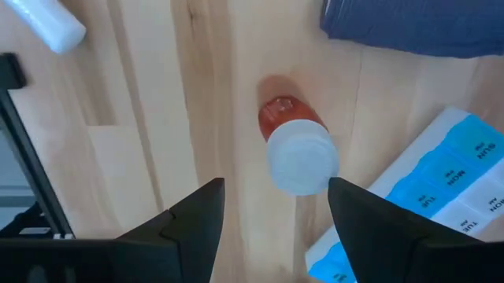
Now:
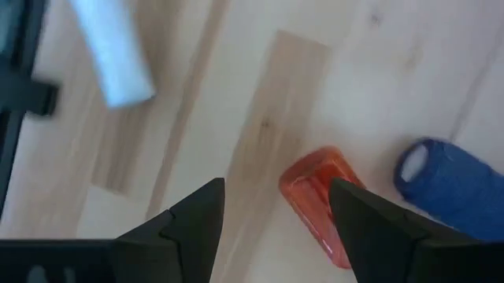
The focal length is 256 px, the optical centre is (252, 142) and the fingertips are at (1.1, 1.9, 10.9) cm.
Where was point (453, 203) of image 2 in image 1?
[365, 19]
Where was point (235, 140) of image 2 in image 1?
[174, 42]
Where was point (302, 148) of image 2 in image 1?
[233, 23]
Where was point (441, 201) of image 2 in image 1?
[354, 21]
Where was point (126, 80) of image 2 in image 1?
[54, 23]
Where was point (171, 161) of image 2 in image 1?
[134, 82]
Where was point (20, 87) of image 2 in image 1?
out of view
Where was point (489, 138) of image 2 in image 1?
out of view
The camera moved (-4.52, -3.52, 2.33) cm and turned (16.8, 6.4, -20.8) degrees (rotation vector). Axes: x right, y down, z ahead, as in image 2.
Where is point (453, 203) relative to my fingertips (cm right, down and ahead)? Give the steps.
Same point in image 1: (365, 19)
Lens distortion: small
Without the rotation = (365, 19) rotated by (-16.8, -6.4, 20.8) degrees = (346, 141)
Disparity in x = 346 − 453 = -107 px
Pixels from centre = 346 − 252 = 94 px
Depth = (focal length × move right − pixels from centre × move ahead) ÷ disparity = (256 × (-4.52) − 94 × 2.33) ÷ (-107) = (-1157.12 − 219.02) ÷ (-107) = -1376.14 ÷ (-107) = 12.9 cm
Right of the camera ≈ 10.3 cm
Down from the camera ≈ 3.1 cm
From the fingertips = (right, down, depth) − fingertips = (10.3, 3.1, 12.9) − (1.1, 1.9, 10.9) = (9.2, 1.2, 2.0) cm
Would closing now pinch that exact spot? no
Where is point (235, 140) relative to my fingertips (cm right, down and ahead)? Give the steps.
Same point in image 1: (174, 42)
Lens distortion: small
Without the rotation = (174, 42) rotated by (-16.8, -6.4, 20.8) degrees = (176, 94)
Disparity in x = 176 − 235 = -59 px
Pixels from centre = 176 − 252 = -76 px
Depth = (focal length × move right − pixels from centre × move ahead) ÷ disparity = (256 × (-4.52) − (-76) × 2.33) ÷ (-59) = (-1157.12 − (-177.08)) ÷ (-59) = -980.04 ÷ (-59) = 16.6 cm
Right of the camera = (x − centre x) × depth ÷ focal length = (235 − 252) × 16.6 ÷ 256 = -1.1 cm
Down from the camera = (y − centre y) × depth ÷ focal length = (140 − 142) × 16.6 ÷ 256 = -0.1 cm
From the fingertips = (right, down, depth) − fingertips = (-1.1, -0.1, 16.6) − (1.1, 1.9, 10.9) = (-2.2, -2.0, 5.7) cm
Would closing now pinch that exact spot? no
